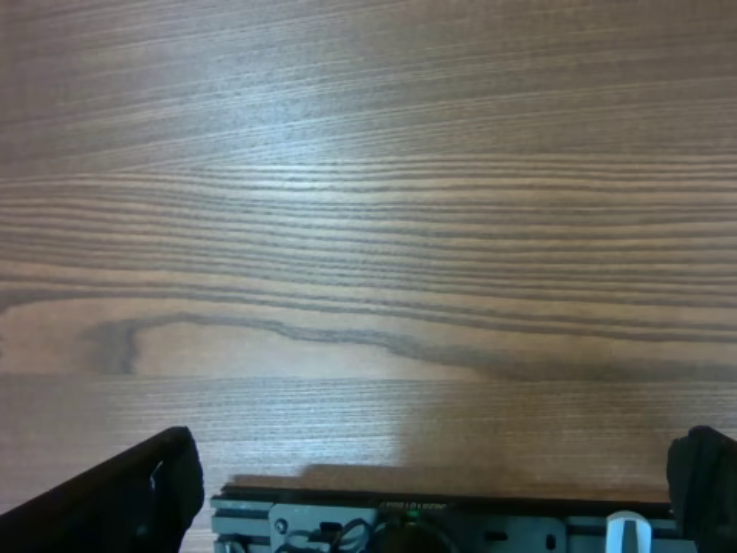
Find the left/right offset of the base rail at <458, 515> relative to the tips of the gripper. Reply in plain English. Seen from the wrist camera, the base rail at <458, 515> is offset from the fingertips by 0.4 in to the right.
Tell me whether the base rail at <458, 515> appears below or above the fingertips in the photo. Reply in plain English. The base rail at <458, 515> appears below the fingertips in the photo.
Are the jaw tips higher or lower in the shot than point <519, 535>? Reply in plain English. The jaw tips are higher in the shot.
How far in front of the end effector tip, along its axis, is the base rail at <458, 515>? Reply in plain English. The approach-axis offset between the TCP and the base rail at <458, 515> is 5.9 in.
